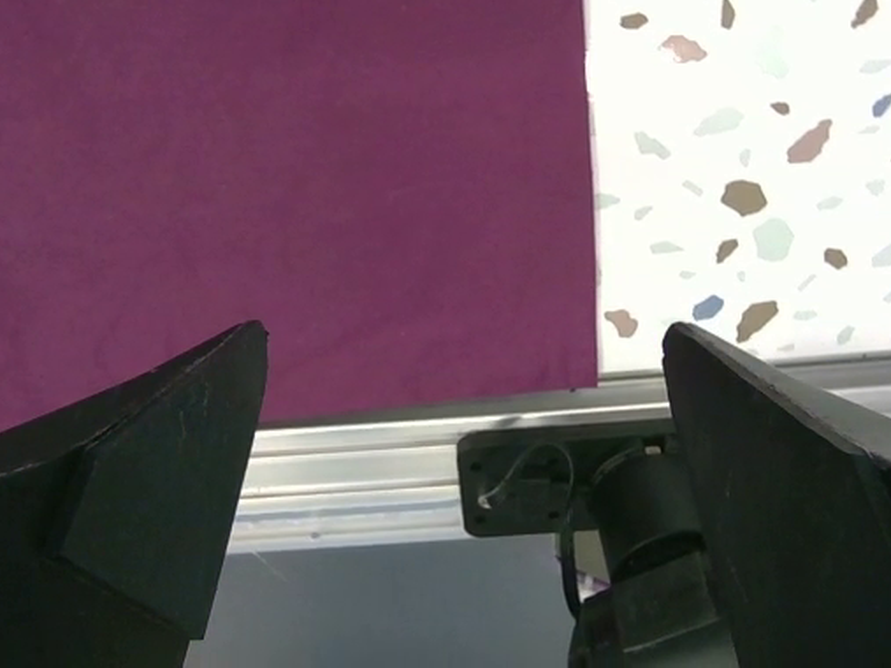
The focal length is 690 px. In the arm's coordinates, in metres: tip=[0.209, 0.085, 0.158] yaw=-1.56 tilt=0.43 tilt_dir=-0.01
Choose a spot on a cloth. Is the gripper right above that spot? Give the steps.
Cloth: at (236, 71)
Spot straight below the gripper: (463, 143)
Offset right in the image: about -0.088 m
Offset up in the image: about 0.030 m
Image right, in the arm's axes = (cos(yaw), sin(yaw)) = (cos(-1.56), sin(-1.56)) = (0.011, -1.000)
Image up, in the arm's axes = (-sin(yaw), cos(yaw)) = (1.000, 0.011)
Move = offset right * image right + offset up * image up = -0.088 * (0.011, -1.000) + 0.030 * (1.000, 0.011) = (0.029, 0.088) m
Goal = tip + move = (0.209, 0.085) + (0.029, 0.088) = (0.238, 0.173) m
Distance to move = sqrt(0.029^2 + 0.088^2) = 0.093 m
Lined up (within 0.02 m)? 0.093 >= 0.02, so no
